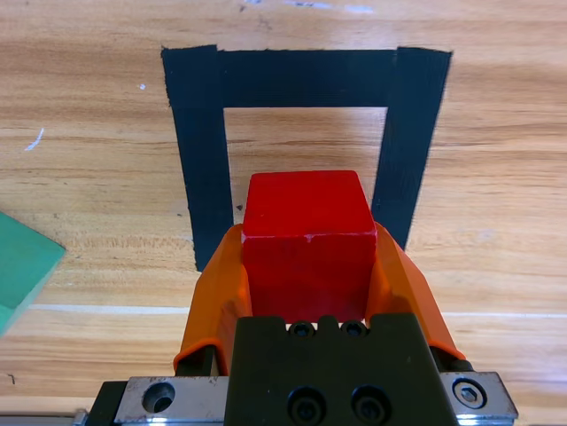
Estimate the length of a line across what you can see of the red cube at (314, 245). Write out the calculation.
Physical span: about 4.0 cm
Edges: (242, 248), (375, 244)
Span in pixels = sqrt((375 - 242)^2 + (248 - 244)^2) = 133 px
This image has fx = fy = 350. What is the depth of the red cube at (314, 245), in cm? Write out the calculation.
Distance from the camera = focal length * physical span / span in pixels = 350 * 4.0 / 133 = 10.5 cm
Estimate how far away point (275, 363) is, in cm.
7.0
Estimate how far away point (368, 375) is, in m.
0.07
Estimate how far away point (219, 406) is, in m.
0.07
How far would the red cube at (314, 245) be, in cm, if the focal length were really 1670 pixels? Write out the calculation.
Distance from the camera = focal length * physical span / span in pixels = 1670 * 4.0 / 133 = 50.2 cm
